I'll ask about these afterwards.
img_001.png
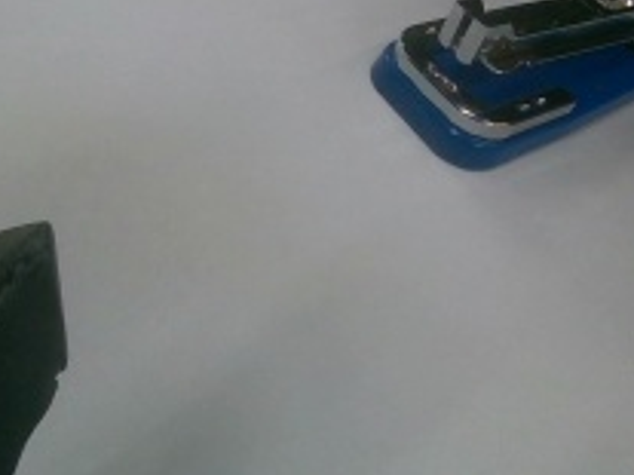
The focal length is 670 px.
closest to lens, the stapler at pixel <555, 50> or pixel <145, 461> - Pixel <145, 461>
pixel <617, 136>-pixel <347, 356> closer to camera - Pixel <347, 356>
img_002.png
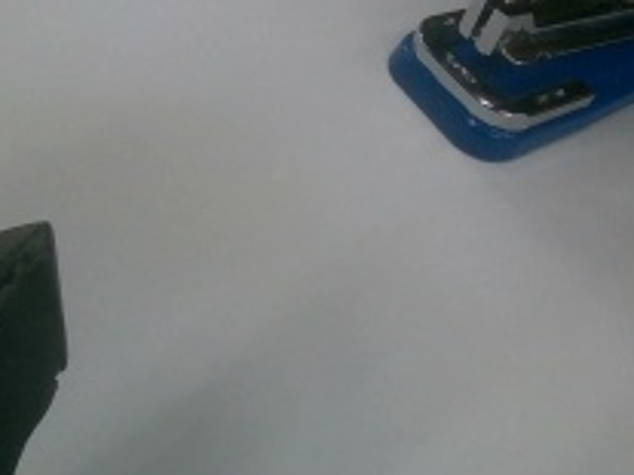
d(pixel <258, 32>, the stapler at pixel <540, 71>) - 0.10 m
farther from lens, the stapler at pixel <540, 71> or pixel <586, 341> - The stapler at pixel <540, 71>
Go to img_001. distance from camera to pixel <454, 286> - 0.19 m
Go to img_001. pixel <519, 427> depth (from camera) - 0.17 m
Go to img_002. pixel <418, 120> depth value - 0.22 m
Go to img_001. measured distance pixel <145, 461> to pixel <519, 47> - 0.17 m
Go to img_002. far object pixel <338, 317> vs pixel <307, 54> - Pixel <307, 54>
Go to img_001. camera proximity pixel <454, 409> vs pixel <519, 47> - Pixel <454, 409>
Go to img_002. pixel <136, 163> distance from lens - 0.18 m
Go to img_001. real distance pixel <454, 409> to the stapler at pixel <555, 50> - 0.13 m
